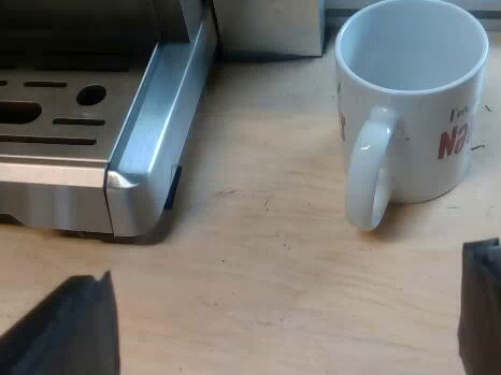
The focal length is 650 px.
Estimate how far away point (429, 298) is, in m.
0.362
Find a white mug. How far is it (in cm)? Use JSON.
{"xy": [411, 99], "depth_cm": 33.5}
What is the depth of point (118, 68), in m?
0.432
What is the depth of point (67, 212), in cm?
38.9
